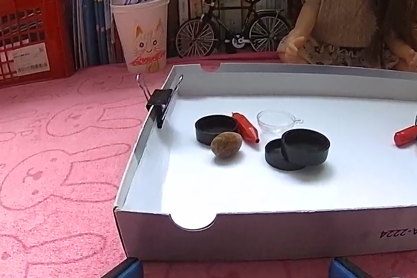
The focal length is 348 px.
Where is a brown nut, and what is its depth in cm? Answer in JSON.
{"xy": [225, 143], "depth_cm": 23.9}
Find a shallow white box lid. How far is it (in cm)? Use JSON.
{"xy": [333, 232], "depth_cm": 16.0}
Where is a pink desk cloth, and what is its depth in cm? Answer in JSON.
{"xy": [8, 184], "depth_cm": 22.6}
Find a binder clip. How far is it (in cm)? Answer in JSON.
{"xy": [159, 105], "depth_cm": 24.8}
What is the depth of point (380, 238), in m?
0.164
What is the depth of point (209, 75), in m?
0.340
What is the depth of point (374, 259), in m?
0.171
